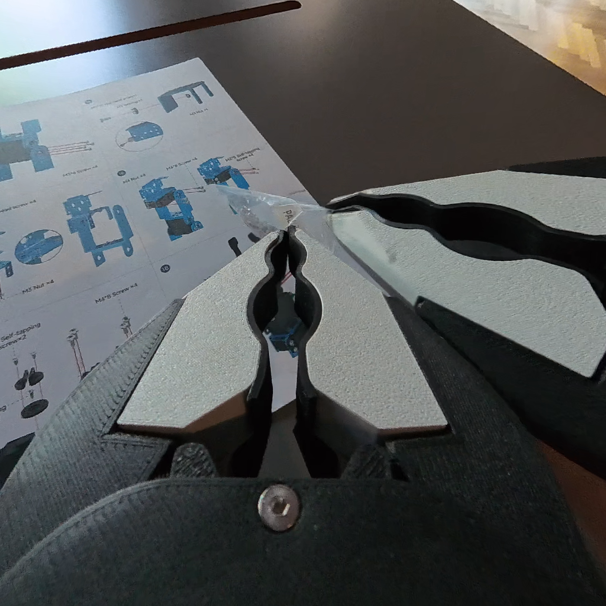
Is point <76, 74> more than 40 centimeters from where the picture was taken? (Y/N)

N

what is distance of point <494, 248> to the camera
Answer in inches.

Point <494, 248> lies at roughly 4.7 inches from the camera.

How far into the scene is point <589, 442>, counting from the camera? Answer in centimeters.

The camera sees point <589, 442> at a depth of 7.5 centimeters.

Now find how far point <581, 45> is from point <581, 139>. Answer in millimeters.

A straight line from point <581, 139> to point <581, 45> would be 3470 millimeters long.

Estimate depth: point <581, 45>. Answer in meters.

Looking through the camera, point <581, 45> is about 2.508 meters away.

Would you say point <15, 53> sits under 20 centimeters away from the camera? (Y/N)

N

